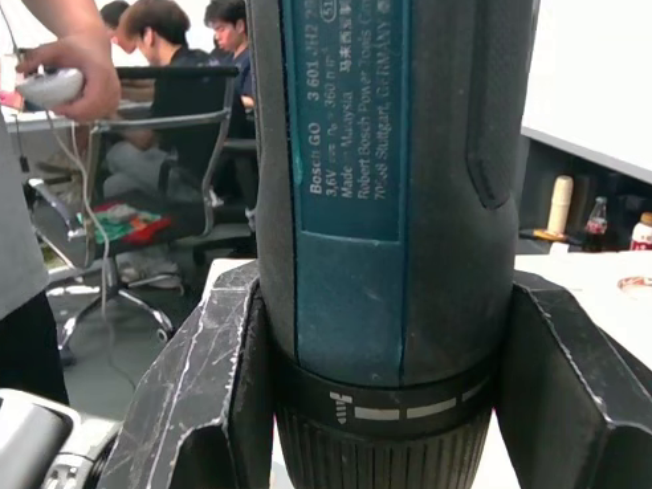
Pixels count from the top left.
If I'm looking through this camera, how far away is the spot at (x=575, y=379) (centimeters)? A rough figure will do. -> Approx. 6 centimeters.
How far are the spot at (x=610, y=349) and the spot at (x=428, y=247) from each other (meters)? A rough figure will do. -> Approx. 0.03 meters.
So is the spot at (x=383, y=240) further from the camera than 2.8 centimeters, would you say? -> Yes.
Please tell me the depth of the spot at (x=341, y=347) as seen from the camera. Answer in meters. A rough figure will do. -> Approx. 0.07 meters.
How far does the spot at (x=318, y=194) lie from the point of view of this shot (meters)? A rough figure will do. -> Approx. 0.06 meters.
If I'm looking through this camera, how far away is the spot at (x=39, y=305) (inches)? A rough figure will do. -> Approx. 26 inches.
